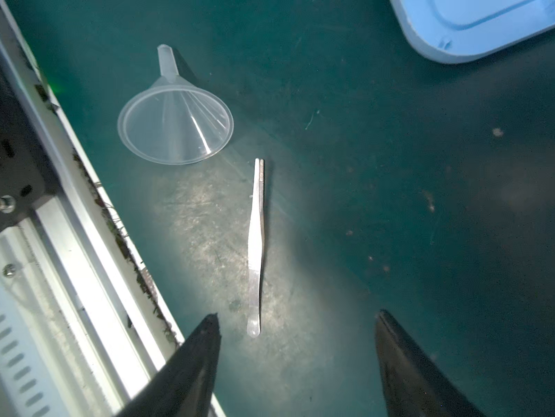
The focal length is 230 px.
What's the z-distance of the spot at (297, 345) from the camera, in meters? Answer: approximately 0.173 meters
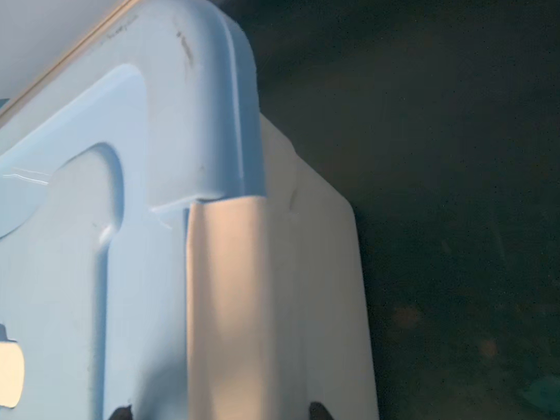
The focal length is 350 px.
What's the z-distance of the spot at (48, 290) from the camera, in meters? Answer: approximately 0.128 meters
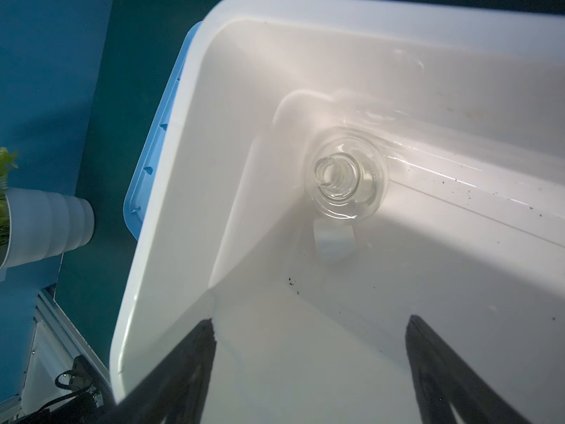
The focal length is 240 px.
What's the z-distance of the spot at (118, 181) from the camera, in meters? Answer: approximately 0.489 meters
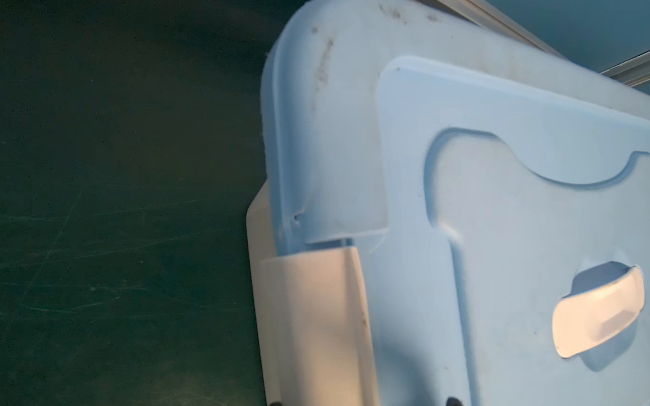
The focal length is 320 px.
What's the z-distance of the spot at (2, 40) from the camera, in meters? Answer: approximately 0.198 meters
